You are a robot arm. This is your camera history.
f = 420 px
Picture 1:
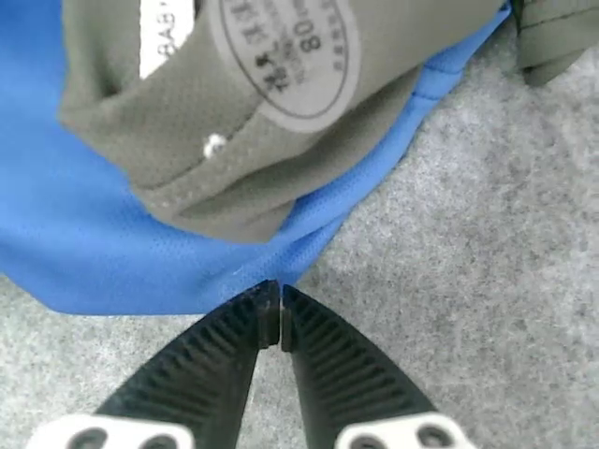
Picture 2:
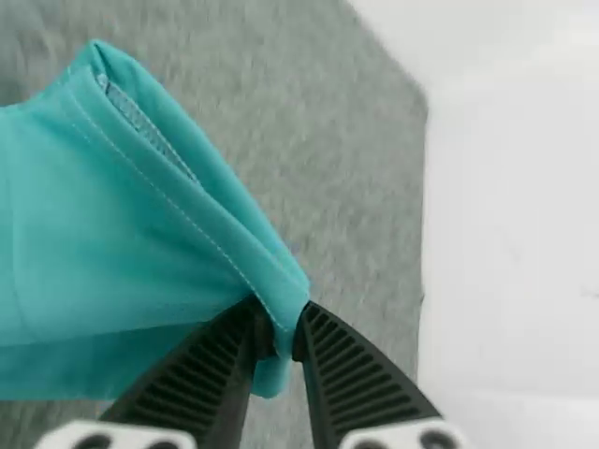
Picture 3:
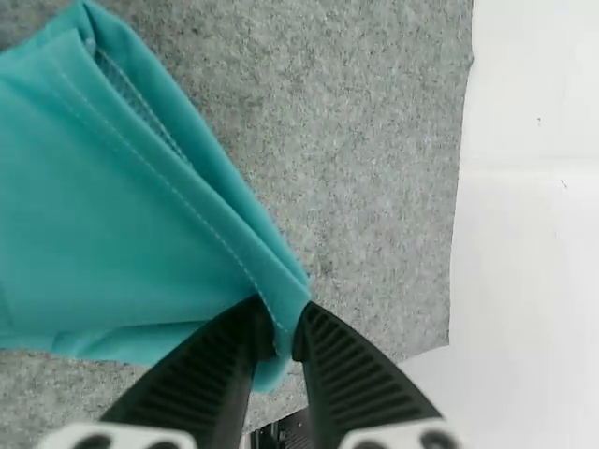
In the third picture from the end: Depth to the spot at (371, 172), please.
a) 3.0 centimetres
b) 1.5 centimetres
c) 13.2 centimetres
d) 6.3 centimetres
c
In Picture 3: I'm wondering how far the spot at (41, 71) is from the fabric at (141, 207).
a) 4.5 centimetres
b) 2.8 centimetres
a
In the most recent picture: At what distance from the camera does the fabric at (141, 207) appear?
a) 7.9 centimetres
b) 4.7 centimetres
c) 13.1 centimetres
c
